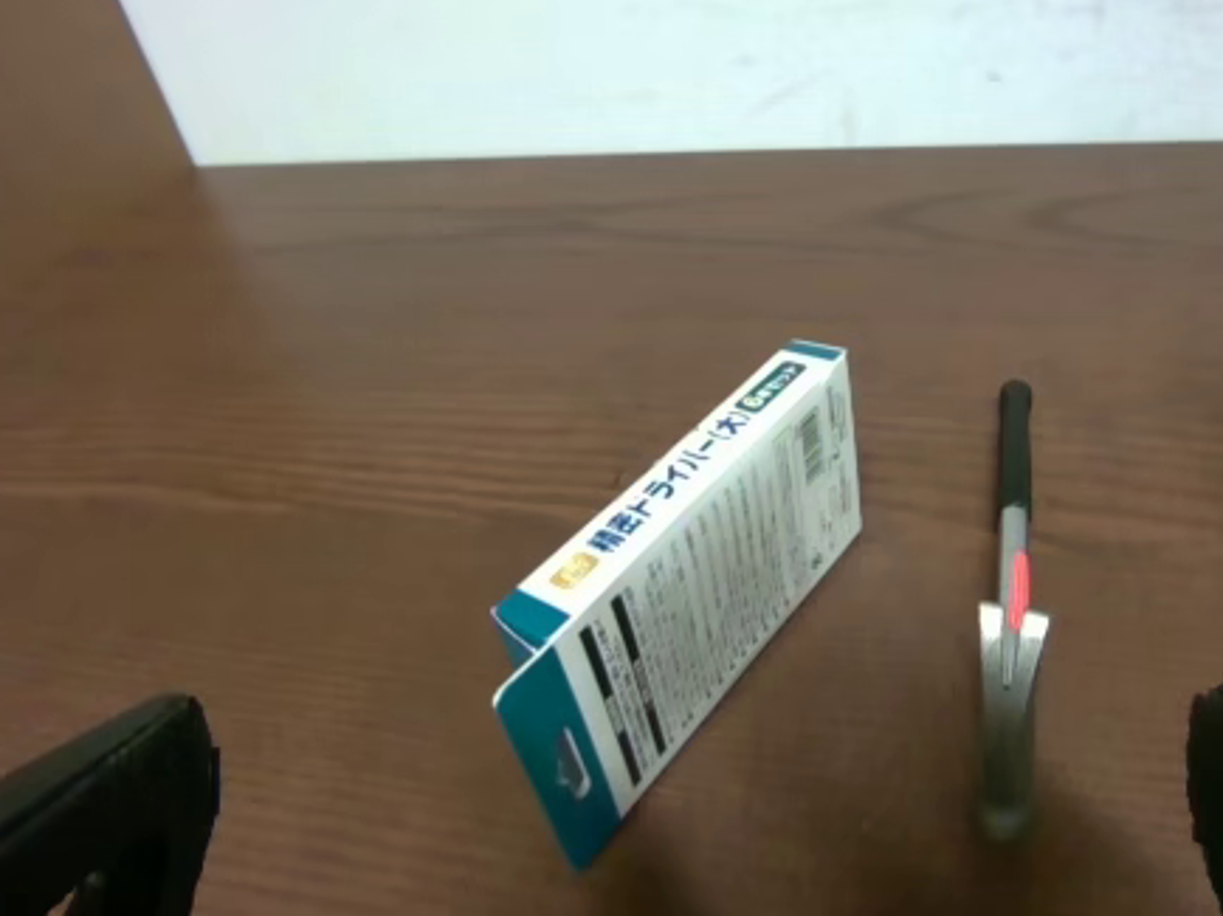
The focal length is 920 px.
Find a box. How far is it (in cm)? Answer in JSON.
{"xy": [643, 618], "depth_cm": 23.2}
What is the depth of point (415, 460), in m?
0.387
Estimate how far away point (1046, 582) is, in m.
0.306
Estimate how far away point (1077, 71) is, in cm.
55.1
